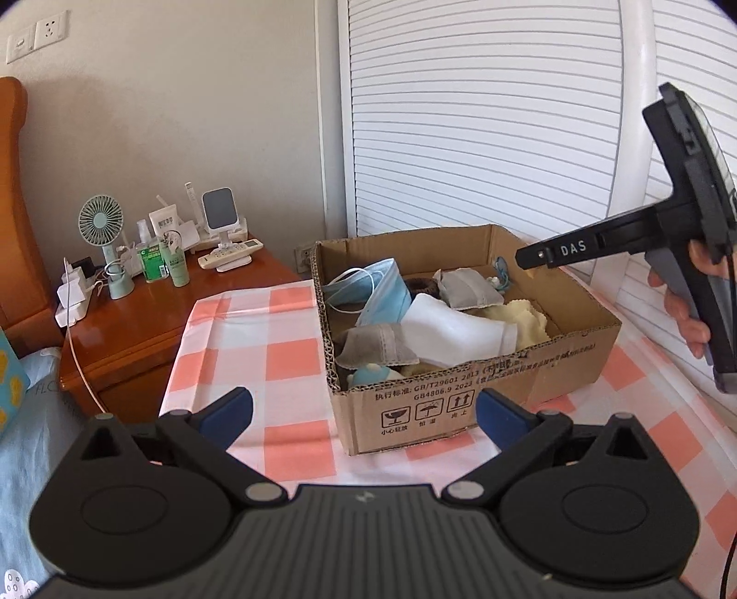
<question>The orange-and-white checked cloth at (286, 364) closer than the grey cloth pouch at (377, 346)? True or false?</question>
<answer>False</answer>
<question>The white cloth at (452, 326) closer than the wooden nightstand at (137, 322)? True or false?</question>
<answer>True</answer>
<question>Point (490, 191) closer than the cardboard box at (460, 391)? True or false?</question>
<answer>False</answer>
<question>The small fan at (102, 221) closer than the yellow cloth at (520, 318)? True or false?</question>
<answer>False</answer>
